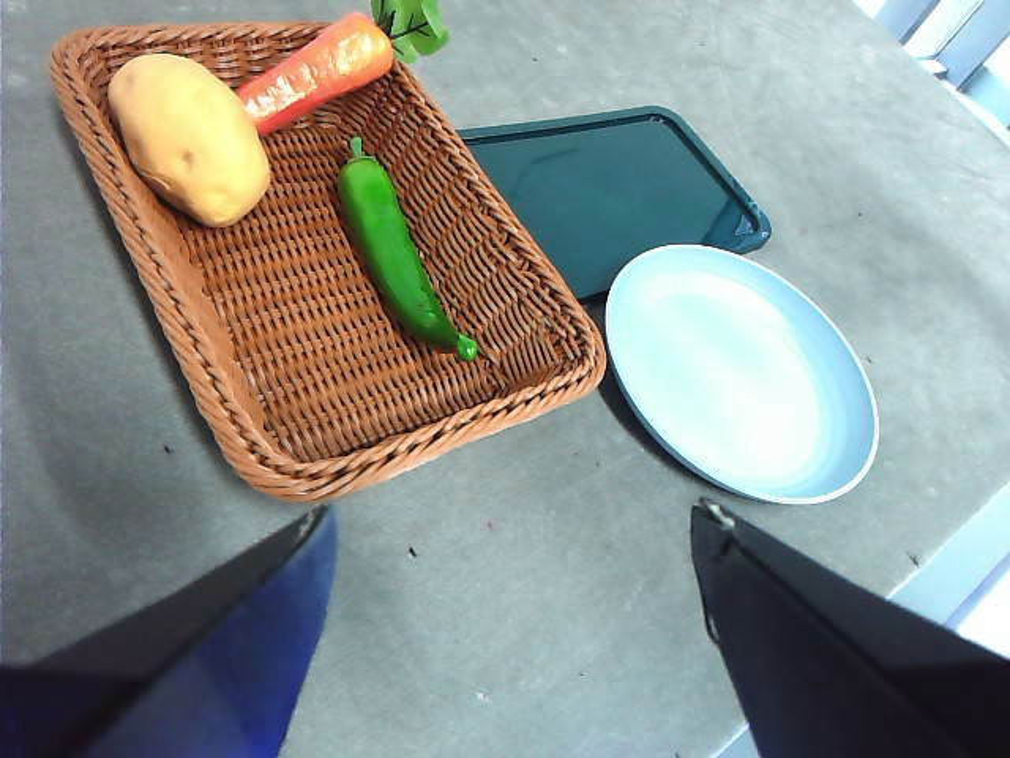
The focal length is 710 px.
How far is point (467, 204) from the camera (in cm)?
41.7
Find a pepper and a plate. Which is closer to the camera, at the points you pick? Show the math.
Pepper: at (381, 232), depth ≈ 39.5 cm
Plate: at (734, 370), depth ≈ 49.0 cm
Depths: 39.5 < 49.0
Closer to the camera: pepper
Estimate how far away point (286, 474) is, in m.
0.279
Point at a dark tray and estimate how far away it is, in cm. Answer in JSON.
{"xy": [605, 188], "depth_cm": 55.0}
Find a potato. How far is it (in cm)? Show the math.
Location: (191, 138)
Edge pixels: (135, 164), (243, 110)
Apparent span = √((243 - 135)² + (164 - 110)²) = 121 px
Actual span ≈ 5.9 cm
Distance = focal length · actual span / apparent span = 710 · 5.9 / 121 = 34.6 cm
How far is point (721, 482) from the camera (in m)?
0.414
